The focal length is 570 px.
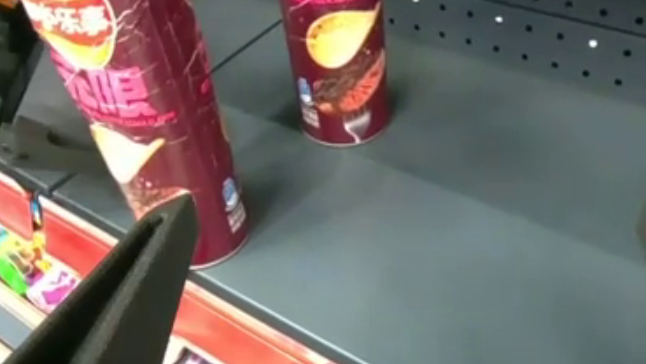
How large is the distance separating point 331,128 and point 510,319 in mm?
184

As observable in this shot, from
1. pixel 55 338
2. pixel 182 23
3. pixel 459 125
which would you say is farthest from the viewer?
pixel 459 125

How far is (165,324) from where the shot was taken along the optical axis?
105mm

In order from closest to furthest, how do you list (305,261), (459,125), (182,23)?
1. (182,23)
2. (305,261)
3. (459,125)

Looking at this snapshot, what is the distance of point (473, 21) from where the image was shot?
47.3cm

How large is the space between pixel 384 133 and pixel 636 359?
22.8 centimetres

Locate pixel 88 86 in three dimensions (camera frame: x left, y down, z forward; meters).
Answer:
(0.104, -0.041, 0.272)

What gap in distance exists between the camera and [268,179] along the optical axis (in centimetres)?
40.7

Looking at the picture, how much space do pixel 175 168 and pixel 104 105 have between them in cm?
4.5

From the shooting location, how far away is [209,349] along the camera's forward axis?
0.34 meters

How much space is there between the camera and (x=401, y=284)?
325 millimetres

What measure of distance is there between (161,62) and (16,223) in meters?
0.26

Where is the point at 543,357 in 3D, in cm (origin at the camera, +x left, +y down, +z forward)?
(-11.3, 9.0, 28.0)

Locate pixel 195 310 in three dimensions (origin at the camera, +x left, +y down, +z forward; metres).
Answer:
(0.075, 0.077, 0.342)

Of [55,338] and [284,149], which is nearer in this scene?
[55,338]

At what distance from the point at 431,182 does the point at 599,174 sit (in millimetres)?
112

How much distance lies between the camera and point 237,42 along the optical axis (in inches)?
21.60

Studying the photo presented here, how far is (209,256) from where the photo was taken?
34.7 centimetres

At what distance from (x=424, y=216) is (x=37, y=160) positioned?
26.6cm

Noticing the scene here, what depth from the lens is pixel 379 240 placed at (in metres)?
0.35

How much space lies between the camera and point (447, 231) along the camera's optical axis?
350 millimetres

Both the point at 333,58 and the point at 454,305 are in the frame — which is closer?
the point at 454,305

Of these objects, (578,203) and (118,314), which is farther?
(578,203)
